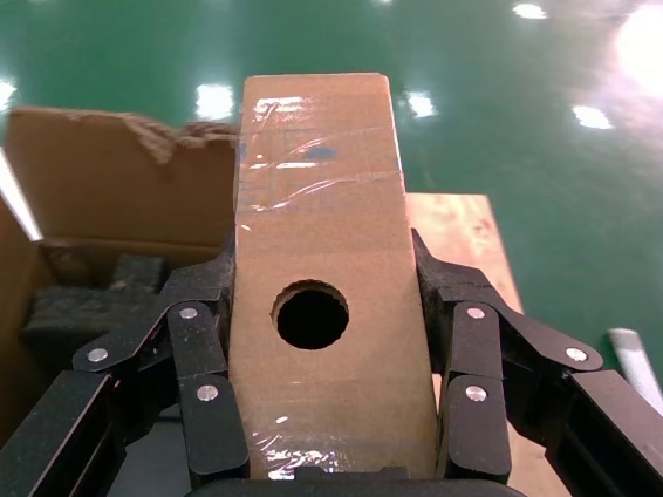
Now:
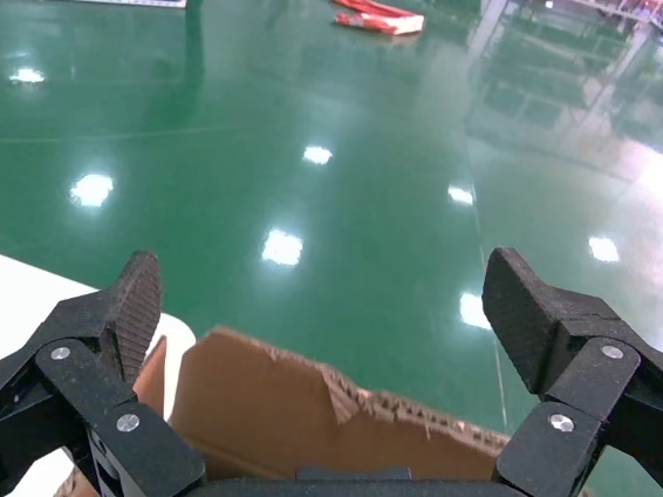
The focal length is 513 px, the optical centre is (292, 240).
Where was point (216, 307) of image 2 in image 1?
hidden
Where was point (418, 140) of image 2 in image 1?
out of view
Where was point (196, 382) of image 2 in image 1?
[28, 174]
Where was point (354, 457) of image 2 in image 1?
[199, 197]
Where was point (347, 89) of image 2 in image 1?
out of view
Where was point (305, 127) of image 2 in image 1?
out of view
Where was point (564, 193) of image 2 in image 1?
out of view
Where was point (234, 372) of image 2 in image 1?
[52, 148]
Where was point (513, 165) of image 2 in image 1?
out of view
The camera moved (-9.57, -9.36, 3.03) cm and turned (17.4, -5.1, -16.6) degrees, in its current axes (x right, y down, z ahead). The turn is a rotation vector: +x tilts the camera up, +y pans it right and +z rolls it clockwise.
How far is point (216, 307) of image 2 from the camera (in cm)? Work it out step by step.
In image 1: hidden, so can't triangulate
Depth by eye ≈ 58.6 cm
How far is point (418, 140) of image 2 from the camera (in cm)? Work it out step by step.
In image 1: out of view, so can't triangulate
Depth by eye ≈ 91.9 cm
